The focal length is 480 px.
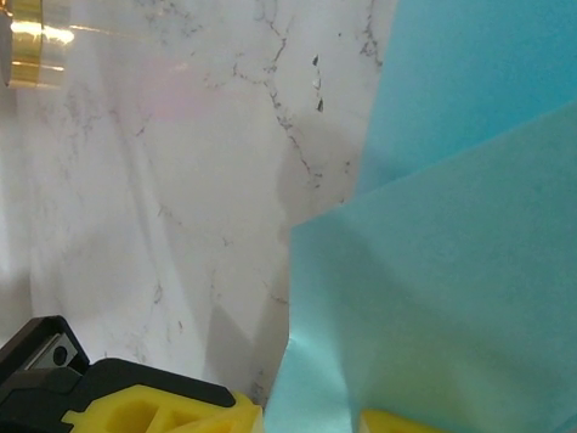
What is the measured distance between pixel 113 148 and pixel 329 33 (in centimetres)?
17.6

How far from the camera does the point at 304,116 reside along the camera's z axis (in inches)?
4.52

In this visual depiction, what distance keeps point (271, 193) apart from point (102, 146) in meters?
0.17

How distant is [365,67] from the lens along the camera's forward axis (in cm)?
9.7

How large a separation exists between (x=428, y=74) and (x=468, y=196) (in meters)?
0.03

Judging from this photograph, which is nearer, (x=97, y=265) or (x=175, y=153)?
(x=175, y=153)

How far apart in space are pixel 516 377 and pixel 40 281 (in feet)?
1.80

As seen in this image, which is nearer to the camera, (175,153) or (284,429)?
(284,429)

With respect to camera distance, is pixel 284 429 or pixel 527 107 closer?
pixel 527 107

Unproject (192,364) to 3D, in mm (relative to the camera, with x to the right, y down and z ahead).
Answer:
(-37, 56, 181)

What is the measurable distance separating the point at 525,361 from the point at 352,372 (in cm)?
3.3

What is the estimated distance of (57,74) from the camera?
0.36m

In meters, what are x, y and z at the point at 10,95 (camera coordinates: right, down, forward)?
(-0.354, -0.153, 0.633)

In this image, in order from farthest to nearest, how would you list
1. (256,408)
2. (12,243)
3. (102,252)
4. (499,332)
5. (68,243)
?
(12,243) → (68,243) → (102,252) → (256,408) → (499,332)

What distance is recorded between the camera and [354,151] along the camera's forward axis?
101 millimetres

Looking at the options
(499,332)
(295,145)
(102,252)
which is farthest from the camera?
(102,252)

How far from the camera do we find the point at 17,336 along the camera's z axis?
0.483 feet

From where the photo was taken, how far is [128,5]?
8.63 inches

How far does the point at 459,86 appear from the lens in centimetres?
7.8

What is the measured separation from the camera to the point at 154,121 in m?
0.20

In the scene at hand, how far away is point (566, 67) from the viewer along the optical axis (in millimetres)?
62

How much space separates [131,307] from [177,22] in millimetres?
138

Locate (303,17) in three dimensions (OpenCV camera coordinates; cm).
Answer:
(0.4, -4.6, 11.4)
